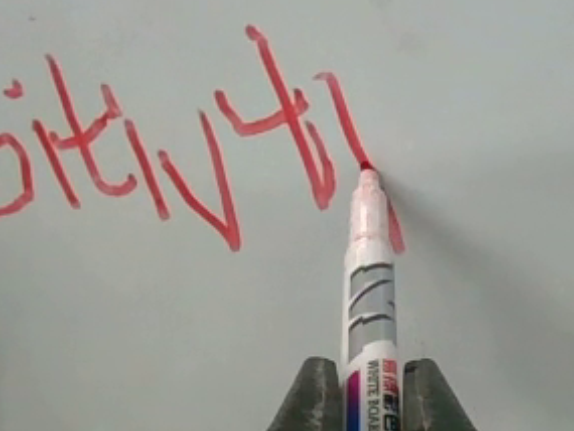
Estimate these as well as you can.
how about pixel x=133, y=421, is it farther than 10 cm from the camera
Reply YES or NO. YES
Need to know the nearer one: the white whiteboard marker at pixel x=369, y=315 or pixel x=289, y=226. the white whiteboard marker at pixel x=369, y=315
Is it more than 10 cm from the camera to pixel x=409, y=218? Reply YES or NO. YES
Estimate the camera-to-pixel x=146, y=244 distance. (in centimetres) 23.2 cm
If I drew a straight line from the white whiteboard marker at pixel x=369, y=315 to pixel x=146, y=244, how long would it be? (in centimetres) 10.8 cm
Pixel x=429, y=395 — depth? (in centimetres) 11.3 cm
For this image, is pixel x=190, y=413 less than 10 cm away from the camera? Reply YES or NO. NO
